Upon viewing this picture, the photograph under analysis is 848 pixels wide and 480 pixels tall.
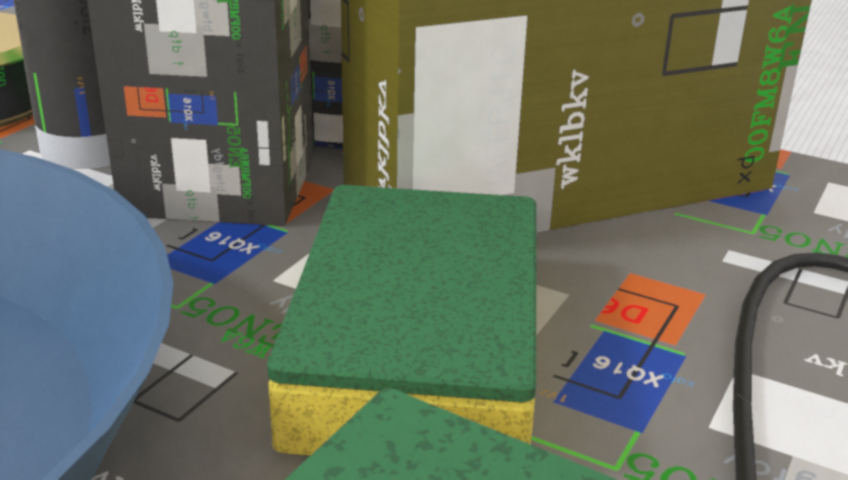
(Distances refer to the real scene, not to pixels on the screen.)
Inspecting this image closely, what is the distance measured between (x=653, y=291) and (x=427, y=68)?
0.374ft

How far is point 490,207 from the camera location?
0.357 meters

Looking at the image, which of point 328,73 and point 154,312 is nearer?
point 154,312

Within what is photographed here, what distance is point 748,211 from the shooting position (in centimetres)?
42.7

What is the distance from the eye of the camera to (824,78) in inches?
96.10

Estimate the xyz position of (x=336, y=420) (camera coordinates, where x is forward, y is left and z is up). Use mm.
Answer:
(281, 24, -49)

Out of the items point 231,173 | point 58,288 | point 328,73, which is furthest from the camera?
point 328,73

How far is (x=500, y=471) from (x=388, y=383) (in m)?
0.053

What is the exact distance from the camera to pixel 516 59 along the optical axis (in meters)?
0.364

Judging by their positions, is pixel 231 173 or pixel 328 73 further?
pixel 328 73

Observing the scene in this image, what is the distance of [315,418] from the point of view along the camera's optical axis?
28.1 cm

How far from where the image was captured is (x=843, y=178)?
0.457m

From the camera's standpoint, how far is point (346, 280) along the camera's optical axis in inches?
12.33

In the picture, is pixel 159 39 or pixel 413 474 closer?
pixel 413 474

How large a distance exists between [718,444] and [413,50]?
160 millimetres

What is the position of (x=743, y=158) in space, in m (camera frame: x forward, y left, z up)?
(0.430, -0.134, 0.034)

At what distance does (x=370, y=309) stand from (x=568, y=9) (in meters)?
0.137

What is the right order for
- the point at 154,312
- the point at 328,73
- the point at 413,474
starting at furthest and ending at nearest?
the point at 328,73 > the point at 154,312 > the point at 413,474

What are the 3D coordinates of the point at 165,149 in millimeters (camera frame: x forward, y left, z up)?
(393, 99, 35)

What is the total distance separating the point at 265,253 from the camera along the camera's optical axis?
0.388 m

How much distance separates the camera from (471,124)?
370 mm

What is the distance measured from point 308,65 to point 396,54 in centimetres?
9.6

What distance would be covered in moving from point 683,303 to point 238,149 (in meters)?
0.174
